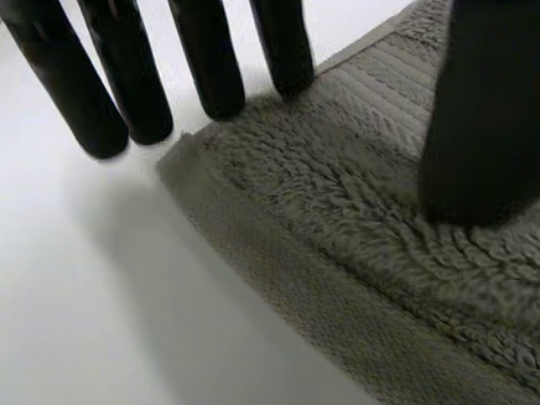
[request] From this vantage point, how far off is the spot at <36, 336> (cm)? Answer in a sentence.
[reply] The distance between the lens and the spot at <36, 336> is 17.4cm.
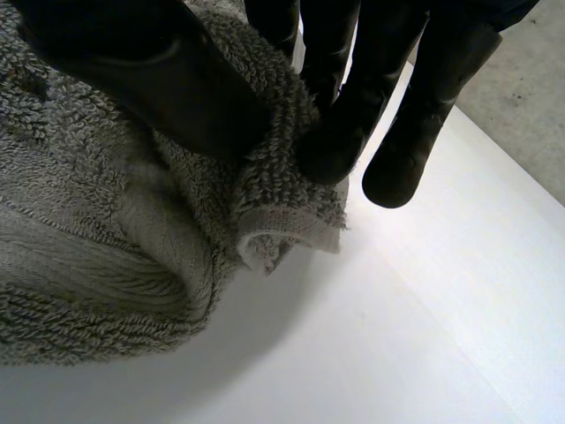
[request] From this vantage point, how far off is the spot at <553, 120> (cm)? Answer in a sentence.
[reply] The distance between the lens and the spot at <553, 120> is 58.0cm.
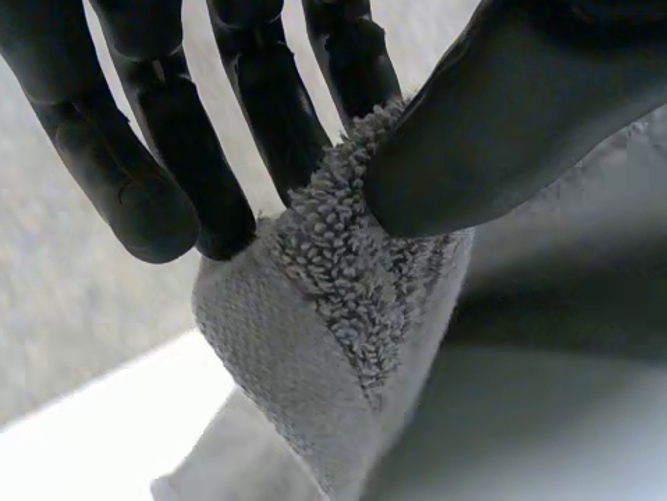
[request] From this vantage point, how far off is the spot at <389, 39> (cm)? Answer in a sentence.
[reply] The distance between the lens and the spot at <389, 39> is 77.6cm.
